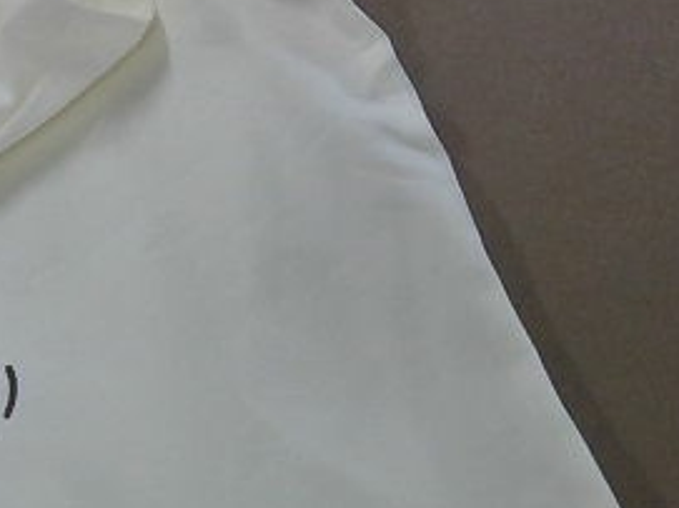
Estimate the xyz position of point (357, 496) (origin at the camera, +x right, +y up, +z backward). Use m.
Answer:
(0.005, -0.064, -0.310)

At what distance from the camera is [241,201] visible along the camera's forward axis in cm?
34.3

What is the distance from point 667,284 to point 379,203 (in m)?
0.08

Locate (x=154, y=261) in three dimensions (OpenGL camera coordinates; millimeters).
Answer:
(-55, -2, -349)

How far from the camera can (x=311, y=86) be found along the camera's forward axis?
0.34 metres

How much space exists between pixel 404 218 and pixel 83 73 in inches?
4.69

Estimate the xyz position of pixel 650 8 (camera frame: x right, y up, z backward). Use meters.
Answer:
(0.085, 0.068, -0.313)

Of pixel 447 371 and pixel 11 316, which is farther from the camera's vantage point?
pixel 11 316

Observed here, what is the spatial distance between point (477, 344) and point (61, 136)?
0.15 metres

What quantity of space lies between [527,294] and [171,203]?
113 millimetres

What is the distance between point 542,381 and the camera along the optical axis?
11.76 inches

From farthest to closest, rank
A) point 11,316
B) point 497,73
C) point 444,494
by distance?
point 11,316 → point 497,73 → point 444,494

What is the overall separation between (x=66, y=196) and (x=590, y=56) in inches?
6.57

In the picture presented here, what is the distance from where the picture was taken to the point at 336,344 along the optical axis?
1.055ft

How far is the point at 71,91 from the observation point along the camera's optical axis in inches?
14.58

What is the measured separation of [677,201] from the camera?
0.30 m

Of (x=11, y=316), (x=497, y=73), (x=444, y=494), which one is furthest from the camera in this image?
(x=11, y=316)

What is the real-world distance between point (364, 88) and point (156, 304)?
88 millimetres

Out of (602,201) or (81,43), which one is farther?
(81,43)

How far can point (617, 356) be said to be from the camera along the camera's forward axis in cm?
29.5

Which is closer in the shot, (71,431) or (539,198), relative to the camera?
(539,198)

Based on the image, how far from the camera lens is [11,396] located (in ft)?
1.17

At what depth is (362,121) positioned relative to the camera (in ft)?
1.09
